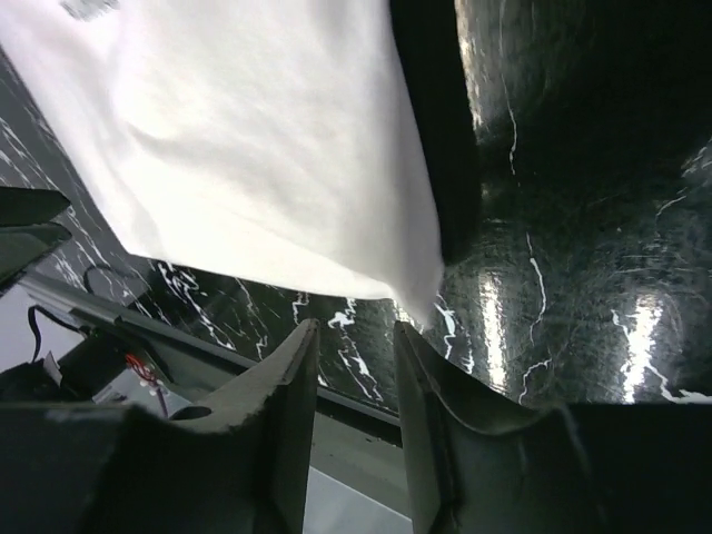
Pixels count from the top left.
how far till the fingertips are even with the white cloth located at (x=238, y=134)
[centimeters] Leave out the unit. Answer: 4.2
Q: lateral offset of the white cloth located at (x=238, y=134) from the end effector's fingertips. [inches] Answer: left 1.5
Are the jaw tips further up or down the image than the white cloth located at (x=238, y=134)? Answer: down
